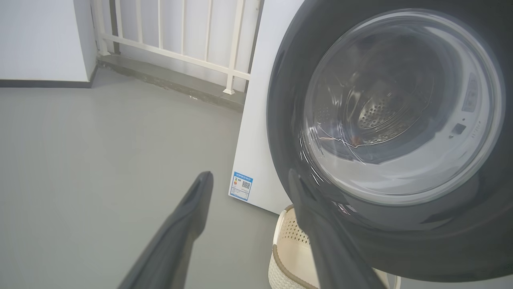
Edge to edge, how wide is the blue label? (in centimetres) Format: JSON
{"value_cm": 6.6}
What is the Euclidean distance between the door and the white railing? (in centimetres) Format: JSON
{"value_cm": 121.1}
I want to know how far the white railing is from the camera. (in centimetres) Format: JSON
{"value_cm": 123.1}
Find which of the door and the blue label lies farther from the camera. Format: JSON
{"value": "blue label"}
